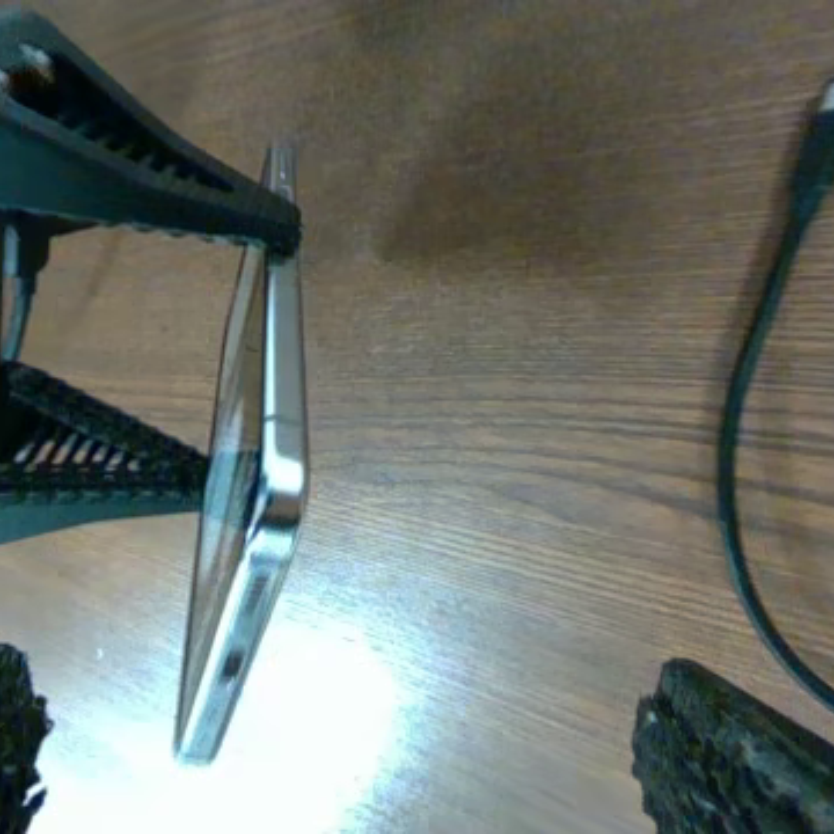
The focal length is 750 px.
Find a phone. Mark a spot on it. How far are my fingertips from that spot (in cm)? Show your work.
Where the fingertips would meet: at (346, 690), depth ≈ 9.5 cm
Phone: at (244, 601), depth ≈ 10.7 cm
Ahead = object depth - fingertip depth = 10.7 - 9.5 = 1.2 cm
Right of the fingertips ≈ -1.5 cm
Down from the fingertips ≈ -0.8 cm
Total distance = √(ahead² + right² + down²) = √(1.2² + (-1.5)² + (-0.8)²) = 2.1 cm
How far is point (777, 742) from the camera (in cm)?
6.9
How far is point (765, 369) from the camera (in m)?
0.191
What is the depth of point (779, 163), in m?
0.187
